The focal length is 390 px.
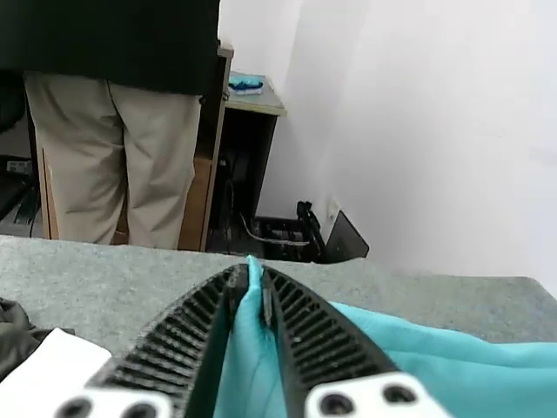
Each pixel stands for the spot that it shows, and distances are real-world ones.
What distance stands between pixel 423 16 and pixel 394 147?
0.332 metres

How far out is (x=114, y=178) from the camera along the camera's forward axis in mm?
979

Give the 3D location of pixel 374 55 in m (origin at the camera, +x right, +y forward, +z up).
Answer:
(0.317, 1.181, 0.444)

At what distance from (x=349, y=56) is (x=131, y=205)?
2.763 ft

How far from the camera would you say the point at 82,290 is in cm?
57.3

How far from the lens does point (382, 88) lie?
1148 mm

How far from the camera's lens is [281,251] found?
1547 millimetres

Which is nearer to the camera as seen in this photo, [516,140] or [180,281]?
[180,281]

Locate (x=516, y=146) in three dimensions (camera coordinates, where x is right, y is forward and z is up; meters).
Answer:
(0.476, 0.761, 0.111)

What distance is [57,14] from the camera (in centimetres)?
69.2

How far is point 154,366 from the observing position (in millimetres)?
85

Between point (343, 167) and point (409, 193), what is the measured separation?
1.160ft

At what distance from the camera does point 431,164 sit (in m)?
0.971

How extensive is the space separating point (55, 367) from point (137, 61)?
1.812 ft

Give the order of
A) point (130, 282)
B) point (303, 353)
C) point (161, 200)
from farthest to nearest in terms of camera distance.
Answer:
point (161, 200)
point (130, 282)
point (303, 353)

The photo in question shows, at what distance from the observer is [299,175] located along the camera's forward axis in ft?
5.080

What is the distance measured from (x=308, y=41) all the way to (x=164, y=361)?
1.393 metres

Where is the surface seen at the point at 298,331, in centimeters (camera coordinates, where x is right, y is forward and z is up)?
(0.7, 9.9, -3.2)

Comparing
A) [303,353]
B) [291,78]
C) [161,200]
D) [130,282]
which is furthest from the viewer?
[291,78]

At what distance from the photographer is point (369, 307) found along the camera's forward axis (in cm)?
61.5

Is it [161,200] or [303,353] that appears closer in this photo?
[303,353]

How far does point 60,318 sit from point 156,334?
51.1 cm

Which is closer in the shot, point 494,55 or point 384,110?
point 494,55
